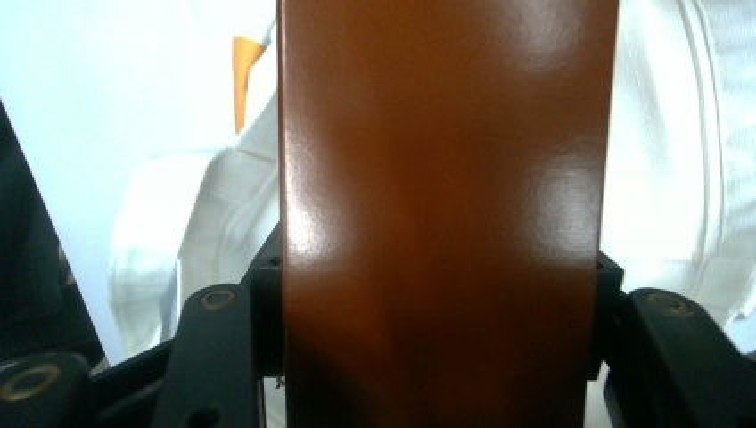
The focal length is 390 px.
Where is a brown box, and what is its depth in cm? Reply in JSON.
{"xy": [446, 205], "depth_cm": 6.9}
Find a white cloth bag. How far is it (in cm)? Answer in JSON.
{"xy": [179, 232], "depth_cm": 14.8}
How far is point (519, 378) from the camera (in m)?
0.07
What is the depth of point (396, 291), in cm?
7.1
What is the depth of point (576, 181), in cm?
6.7
